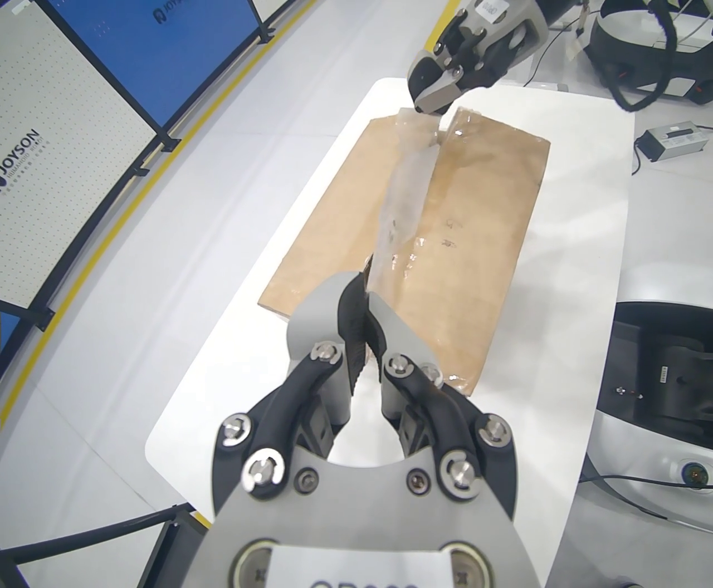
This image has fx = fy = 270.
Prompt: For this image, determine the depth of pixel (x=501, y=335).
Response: 0.378 meters

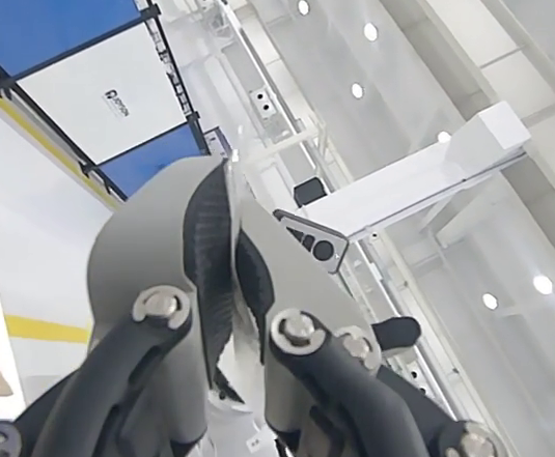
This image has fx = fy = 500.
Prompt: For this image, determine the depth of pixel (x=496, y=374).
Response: 6.973 meters

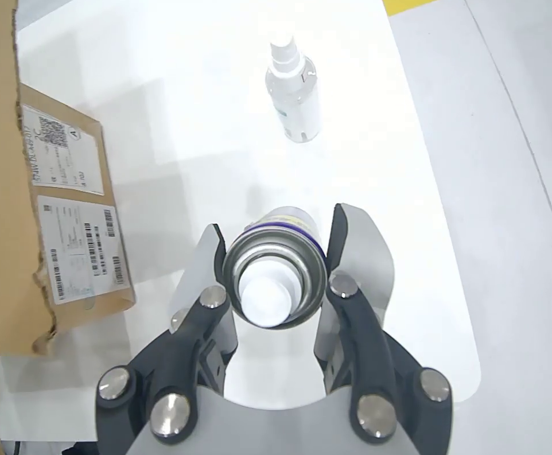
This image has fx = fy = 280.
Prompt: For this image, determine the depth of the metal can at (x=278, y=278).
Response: 0.090 meters

